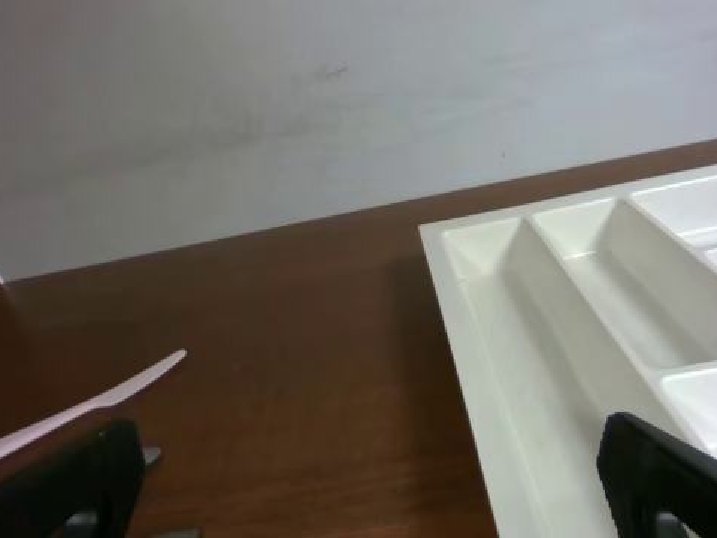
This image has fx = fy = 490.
distance from camera to point column 79, row 75 - 55.7 cm
lens-to-point column 662, row 416 distance - 21.9 cm
d(point column 69, row 405, point column 696, row 331) - 48.1 cm
point column 69, row 405 distance from lens - 41.1 cm
depth margin point column 504, row 88 over point column 696, row 331 - 24.1 cm
depth reading for point column 79, row 317 - 54.5 cm
